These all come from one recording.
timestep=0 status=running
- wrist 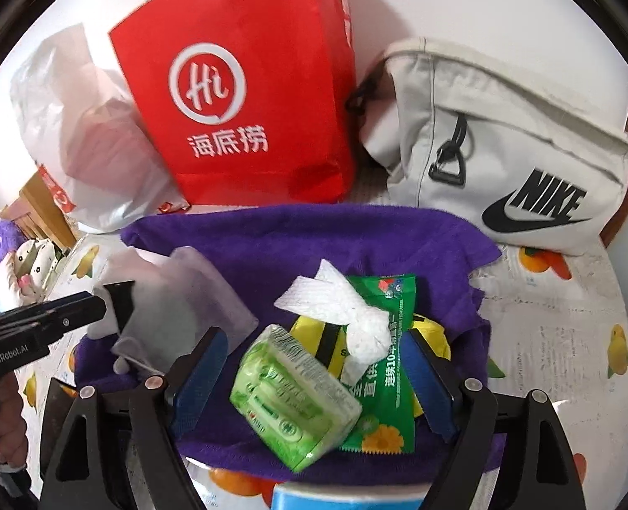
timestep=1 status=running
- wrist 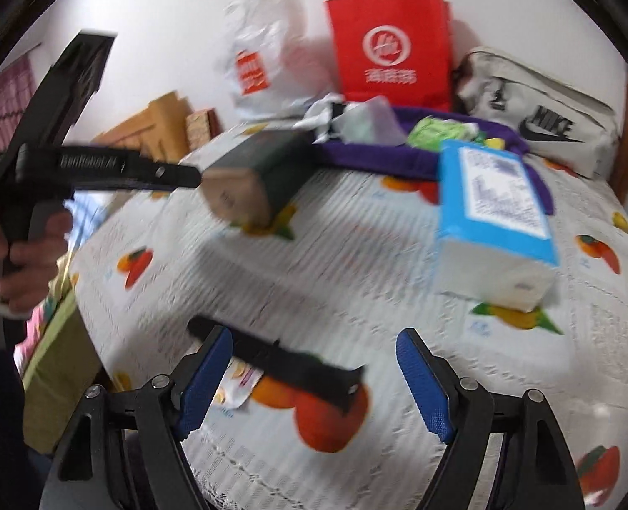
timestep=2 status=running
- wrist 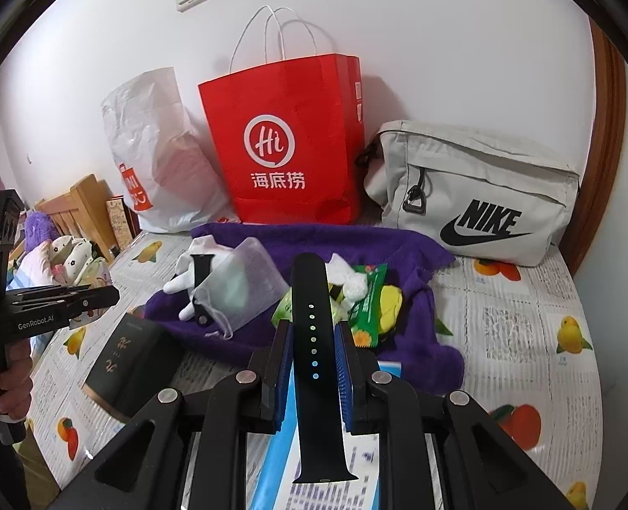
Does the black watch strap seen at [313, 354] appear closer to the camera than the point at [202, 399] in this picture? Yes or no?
No.
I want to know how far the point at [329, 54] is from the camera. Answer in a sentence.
Relative to the camera, the point at [329, 54] sits at a depth of 247 millimetres.
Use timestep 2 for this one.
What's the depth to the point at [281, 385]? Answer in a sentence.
The camera is separated from the point at [281, 385] by 75 millimetres.
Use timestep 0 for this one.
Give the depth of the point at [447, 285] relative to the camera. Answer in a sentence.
Measured from the camera, the point at [447, 285] is 166 millimetres away.
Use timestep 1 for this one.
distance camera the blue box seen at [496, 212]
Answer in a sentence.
Seen from the camera, the blue box seen at [496, 212] lies at a depth of 138 millimetres.
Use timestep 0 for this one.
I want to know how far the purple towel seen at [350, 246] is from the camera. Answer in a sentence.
Looking through the camera, the purple towel seen at [350, 246] is about 231 millimetres away.
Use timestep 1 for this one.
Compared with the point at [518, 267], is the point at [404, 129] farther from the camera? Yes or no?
Yes.
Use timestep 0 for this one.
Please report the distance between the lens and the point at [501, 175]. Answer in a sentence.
Measured from the camera, the point at [501, 175] is 166 millimetres away.
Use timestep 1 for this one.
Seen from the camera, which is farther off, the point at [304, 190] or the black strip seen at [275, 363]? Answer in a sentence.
Depth comparison of the point at [304, 190] and the black strip seen at [275, 363]: the farther is the point at [304, 190].
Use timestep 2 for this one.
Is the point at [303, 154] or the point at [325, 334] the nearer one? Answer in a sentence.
Depth-wise, of the point at [303, 154] and the point at [325, 334], the nearer is the point at [325, 334].
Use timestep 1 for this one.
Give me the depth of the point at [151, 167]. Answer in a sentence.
The point at [151, 167] lies at roughly 135 millimetres from the camera.
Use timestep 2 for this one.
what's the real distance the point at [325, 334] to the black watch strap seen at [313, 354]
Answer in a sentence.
The distance separating the point at [325, 334] and the black watch strap seen at [313, 354] is roughly 12 millimetres.
